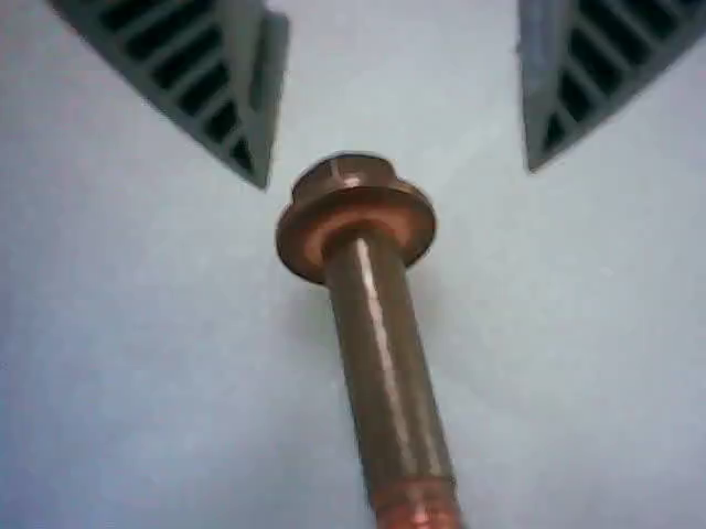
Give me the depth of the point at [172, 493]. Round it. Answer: 9 in
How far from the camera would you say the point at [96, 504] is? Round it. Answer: 8 in
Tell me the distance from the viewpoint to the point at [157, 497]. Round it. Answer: 9 in
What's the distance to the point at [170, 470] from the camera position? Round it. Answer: 9 in
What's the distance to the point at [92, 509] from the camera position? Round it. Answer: 8 in
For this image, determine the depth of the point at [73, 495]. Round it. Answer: 8 in
